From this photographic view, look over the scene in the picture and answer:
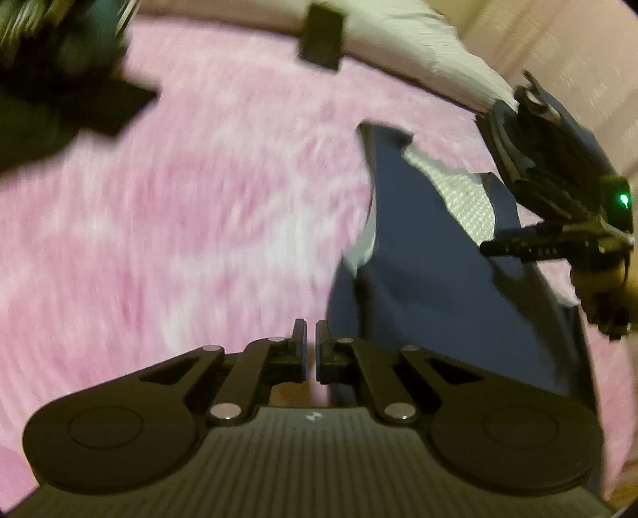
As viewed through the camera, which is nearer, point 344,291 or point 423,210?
point 344,291

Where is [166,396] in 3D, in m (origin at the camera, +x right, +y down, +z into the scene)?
(-0.036, 0.035, 0.060)

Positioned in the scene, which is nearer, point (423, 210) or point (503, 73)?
point (423, 210)

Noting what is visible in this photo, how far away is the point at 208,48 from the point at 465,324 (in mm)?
464

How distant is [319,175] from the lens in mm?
258

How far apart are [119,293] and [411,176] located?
301 millimetres

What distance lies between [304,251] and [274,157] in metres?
0.10

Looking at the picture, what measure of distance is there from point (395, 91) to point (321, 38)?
0.17 m

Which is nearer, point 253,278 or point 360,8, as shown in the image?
point 253,278

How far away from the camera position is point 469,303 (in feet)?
0.80

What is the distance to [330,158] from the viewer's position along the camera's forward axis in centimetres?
27.9

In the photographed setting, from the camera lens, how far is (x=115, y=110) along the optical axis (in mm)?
193

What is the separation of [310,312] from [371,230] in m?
0.10

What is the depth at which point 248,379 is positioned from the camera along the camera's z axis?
0.07 metres

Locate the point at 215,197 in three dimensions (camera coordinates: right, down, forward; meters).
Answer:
(-0.071, -0.042, 0.200)

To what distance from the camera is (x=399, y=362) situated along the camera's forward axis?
8.5 cm

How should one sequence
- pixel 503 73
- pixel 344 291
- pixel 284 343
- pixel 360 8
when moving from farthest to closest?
1. pixel 503 73
2. pixel 360 8
3. pixel 344 291
4. pixel 284 343

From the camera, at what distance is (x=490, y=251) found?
0.28 meters

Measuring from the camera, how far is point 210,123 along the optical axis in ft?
0.78

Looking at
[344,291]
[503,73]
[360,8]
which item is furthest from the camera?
[503,73]

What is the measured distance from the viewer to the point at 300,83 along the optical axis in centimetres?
35.1

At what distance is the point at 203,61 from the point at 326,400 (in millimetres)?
393

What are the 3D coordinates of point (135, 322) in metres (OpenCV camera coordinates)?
(-0.097, 0.036, 0.136)
